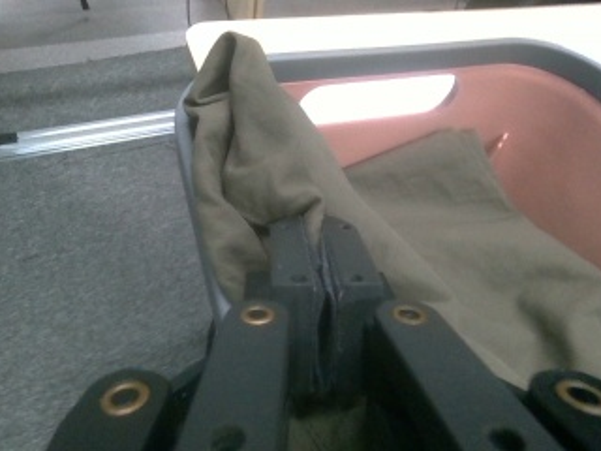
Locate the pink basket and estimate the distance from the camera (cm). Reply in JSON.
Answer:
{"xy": [568, 160], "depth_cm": 20.9}

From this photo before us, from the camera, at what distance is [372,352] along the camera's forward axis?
73 mm

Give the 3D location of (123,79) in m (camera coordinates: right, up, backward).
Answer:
(-0.547, 0.449, -1.214)

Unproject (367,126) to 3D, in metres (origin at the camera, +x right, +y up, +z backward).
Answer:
(0.032, 0.048, -0.202)

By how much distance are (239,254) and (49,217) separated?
100.0 cm

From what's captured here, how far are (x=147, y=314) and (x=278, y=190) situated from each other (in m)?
0.827

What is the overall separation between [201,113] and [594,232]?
0.195 metres

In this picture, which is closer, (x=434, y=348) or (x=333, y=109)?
(x=434, y=348)

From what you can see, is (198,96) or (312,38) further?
(312,38)

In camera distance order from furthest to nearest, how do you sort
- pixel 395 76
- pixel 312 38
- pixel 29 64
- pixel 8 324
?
pixel 29 64 → pixel 8 324 → pixel 312 38 → pixel 395 76

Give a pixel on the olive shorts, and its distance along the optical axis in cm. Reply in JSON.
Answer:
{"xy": [455, 245], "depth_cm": 19.8}

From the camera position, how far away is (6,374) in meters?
0.719

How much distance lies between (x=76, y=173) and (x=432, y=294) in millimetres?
1075

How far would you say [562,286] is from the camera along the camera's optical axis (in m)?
0.186

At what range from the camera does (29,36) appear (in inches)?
48.88

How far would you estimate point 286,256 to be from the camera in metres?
0.086

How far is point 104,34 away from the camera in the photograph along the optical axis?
4.314 feet

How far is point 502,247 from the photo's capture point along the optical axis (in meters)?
0.197

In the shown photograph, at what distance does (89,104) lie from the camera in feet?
3.710
